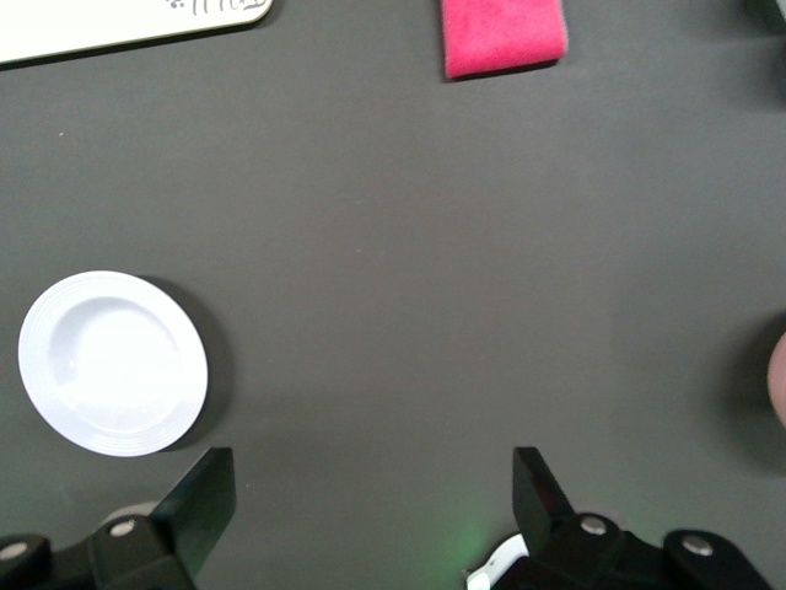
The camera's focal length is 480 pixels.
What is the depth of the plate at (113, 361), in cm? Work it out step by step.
Real size ≈ 22.3 cm
Opposite edges: (42, 293), (183, 434)
Size in the image = √((183 − 42)² + (434 − 293)²) = 199 px
Depth = focal length × real size ÷ size in the image = 480 × 22.3 ÷ 199 = 53.8 cm
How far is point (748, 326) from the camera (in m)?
0.53
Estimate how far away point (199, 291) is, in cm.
55.3
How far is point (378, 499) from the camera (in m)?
0.59
